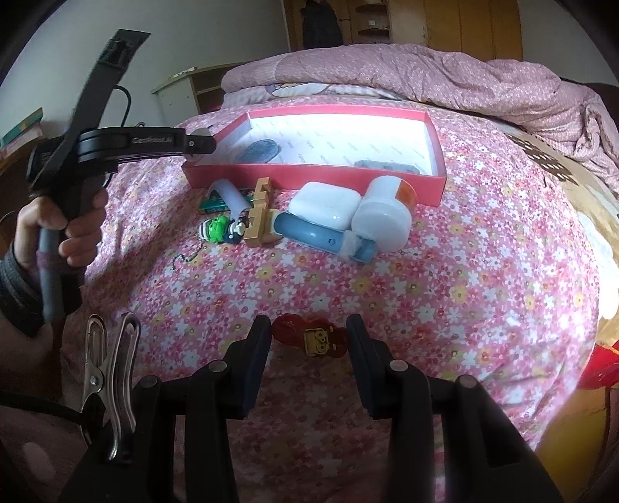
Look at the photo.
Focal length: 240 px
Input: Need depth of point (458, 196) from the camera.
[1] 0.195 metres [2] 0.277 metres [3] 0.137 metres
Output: [1]
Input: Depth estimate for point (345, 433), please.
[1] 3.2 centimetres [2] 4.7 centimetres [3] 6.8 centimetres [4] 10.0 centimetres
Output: [4]
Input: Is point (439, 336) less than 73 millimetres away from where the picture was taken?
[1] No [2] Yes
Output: [1]
